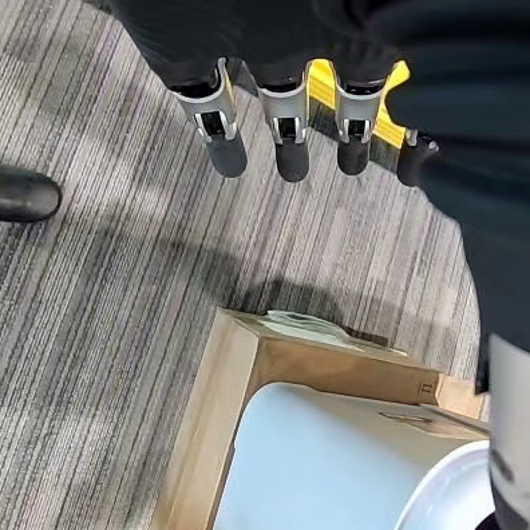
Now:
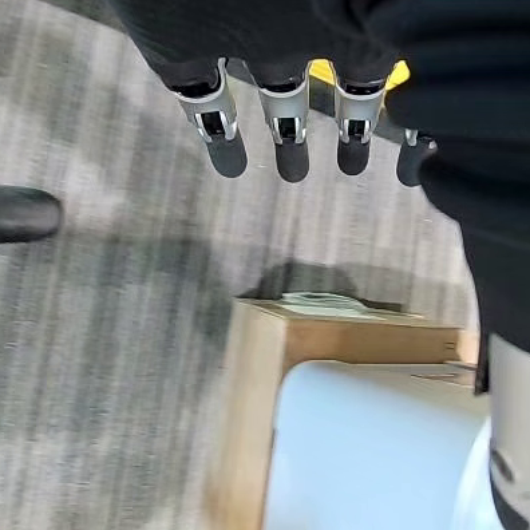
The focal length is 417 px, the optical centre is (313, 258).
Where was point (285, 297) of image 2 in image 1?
[269, 314]
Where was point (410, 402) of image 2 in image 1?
[362, 440]
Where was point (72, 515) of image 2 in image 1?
[20, 504]
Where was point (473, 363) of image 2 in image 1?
[447, 407]
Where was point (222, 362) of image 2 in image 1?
[195, 370]
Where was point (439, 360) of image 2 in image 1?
[414, 402]
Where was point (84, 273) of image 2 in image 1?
[73, 262]
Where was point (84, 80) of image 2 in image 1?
[103, 76]
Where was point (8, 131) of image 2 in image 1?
[22, 114]
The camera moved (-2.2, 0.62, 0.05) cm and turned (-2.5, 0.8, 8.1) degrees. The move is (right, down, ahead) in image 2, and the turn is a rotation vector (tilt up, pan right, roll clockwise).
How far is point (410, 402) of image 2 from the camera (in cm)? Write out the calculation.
In image 1: (362, 440)
Lens distortion: small
Corrected for the turn = (362, 440) rotated by (2.5, -0.8, -8.1) degrees = (379, 410)
Disparity in x = 379 - 410 = -31 px
Pixels from centre = 379 - 313 = 66 px
Depth = (focal length * move right - pixels from centre * move ahead) / disparity = (417 * (-2.2) - 66 * 0.05) / (-31) = (-917.4 - 3.3) / (-31) = -920.7 / (-31) = 29.7 cm
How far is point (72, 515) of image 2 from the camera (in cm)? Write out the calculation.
In image 1: (20, 504)
Lens distortion: small
Corrected for the turn = (20, 504) rotated by (2.5, -0.8, -8.1) degrees = (55, 520)
Disparity in x = 55 - 72 = -17 px
Pixels from centre = 55 - 313 = -258 px
Depth = (focal length * move right - pixels from centre * move ahead) / disparity = (417 * (-2.2) - (-258) * 0.05) / (-17) = (-917.4 - (-12.9)) / (-17) = -904.5 / (-17) = 53.2 cm
